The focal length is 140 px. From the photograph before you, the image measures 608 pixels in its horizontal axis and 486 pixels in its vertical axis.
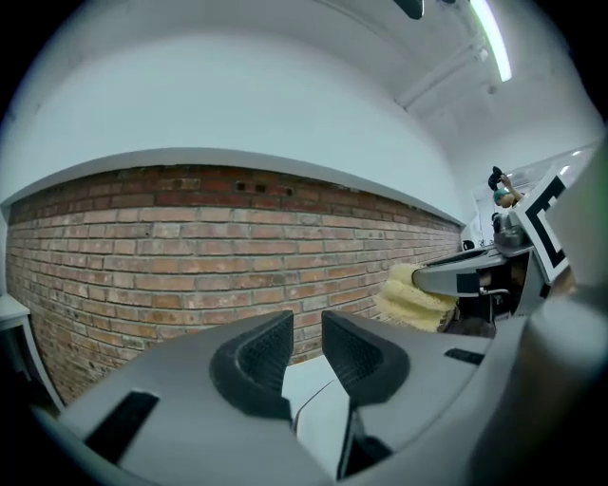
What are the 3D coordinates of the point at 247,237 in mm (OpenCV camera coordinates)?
(-205, -12, 486)

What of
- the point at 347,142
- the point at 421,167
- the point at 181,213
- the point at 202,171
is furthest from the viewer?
the point at 421,167

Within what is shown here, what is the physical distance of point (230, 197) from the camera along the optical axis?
0.478 metres

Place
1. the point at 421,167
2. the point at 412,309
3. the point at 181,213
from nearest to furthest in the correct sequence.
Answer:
the point at 412,309 < the point at 181,213 < the point at 421,167

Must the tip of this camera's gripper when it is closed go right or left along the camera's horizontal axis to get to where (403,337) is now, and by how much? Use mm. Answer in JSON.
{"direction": "right", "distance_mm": 40}

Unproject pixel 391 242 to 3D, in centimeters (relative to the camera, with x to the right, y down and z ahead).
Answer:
(53.1, 0.8, 80.6)

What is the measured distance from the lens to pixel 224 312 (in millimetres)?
418

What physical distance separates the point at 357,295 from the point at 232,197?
2.262ft

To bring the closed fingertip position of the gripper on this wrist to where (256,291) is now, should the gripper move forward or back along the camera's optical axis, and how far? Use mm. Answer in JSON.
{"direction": "forward", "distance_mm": 363}

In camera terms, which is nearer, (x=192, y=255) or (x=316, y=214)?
(x=192, y=255)

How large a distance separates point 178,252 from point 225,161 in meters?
0.343

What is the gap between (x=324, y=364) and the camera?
14.81 inches

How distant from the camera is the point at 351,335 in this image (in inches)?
2.81

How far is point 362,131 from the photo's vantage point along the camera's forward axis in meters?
0.639

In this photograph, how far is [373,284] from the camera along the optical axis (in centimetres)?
69.9

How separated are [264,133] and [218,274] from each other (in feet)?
1.646

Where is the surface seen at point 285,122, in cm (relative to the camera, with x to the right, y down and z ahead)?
(-7.5, -44.5, 44.6)

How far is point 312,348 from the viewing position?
20.38 inches

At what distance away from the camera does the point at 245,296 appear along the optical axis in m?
0.455

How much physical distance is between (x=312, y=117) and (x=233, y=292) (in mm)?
764

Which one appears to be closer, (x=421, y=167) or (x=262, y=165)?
(x=262, y=165)

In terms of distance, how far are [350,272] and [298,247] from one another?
0.278 meters

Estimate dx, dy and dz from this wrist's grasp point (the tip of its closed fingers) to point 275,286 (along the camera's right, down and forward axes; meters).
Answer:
(-0.115, 0.110, 0.393)

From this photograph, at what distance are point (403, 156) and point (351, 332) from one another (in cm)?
118.9

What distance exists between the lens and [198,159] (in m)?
0.373

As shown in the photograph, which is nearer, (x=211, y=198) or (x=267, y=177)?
(x=211, y=198)

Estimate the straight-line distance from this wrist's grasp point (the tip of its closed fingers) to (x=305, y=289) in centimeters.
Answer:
45.7
